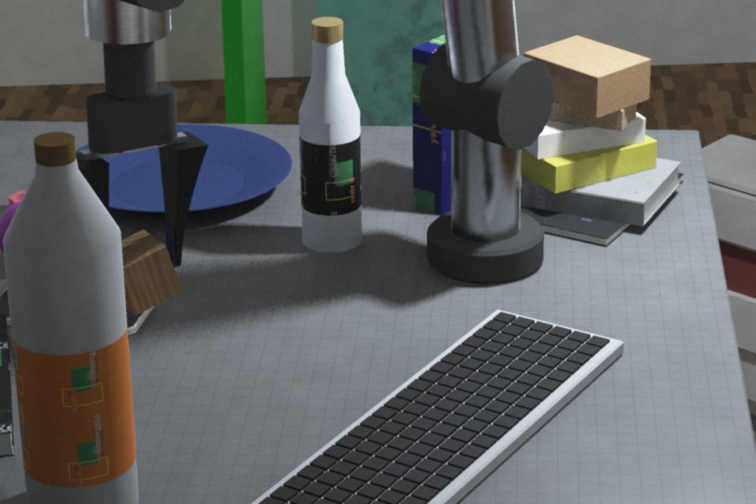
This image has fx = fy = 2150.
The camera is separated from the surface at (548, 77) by 6.7 feet.
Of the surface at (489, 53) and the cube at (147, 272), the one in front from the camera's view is the cube at (147, 272).
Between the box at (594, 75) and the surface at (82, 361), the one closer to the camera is the surface at (82, 361).
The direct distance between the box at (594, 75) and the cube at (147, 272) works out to 2.0 feet.
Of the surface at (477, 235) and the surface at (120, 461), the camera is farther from the surface at (477, 235).
